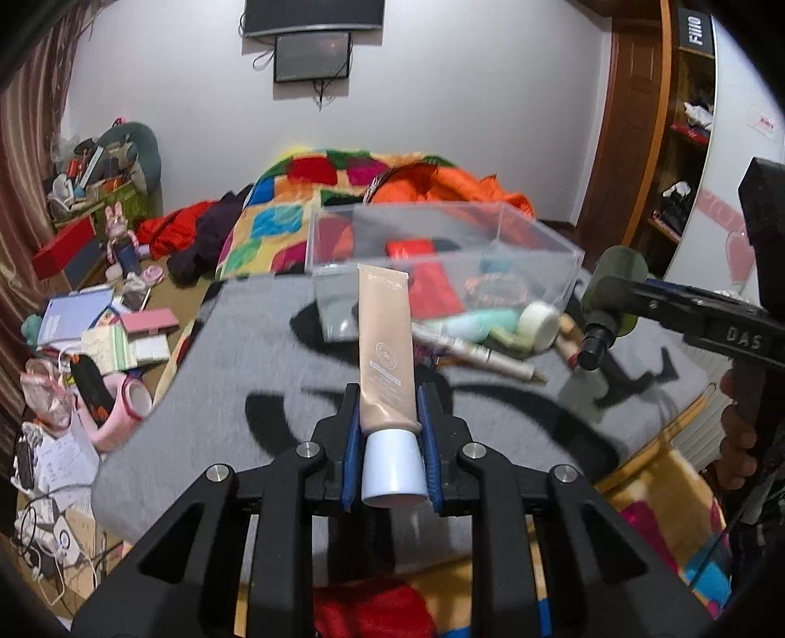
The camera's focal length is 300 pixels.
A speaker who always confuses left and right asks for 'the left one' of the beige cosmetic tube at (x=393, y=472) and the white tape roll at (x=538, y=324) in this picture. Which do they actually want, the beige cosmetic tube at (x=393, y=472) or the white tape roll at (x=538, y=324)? the white tape roll
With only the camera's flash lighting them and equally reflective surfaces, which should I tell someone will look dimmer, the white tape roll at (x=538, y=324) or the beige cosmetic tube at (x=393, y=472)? the white tape roll
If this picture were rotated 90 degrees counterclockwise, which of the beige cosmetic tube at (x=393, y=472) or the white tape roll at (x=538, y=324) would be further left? the white tape roll
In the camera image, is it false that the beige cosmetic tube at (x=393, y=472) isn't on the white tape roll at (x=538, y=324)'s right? no
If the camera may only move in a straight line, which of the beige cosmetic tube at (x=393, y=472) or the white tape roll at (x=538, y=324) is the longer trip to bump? the white tape roll
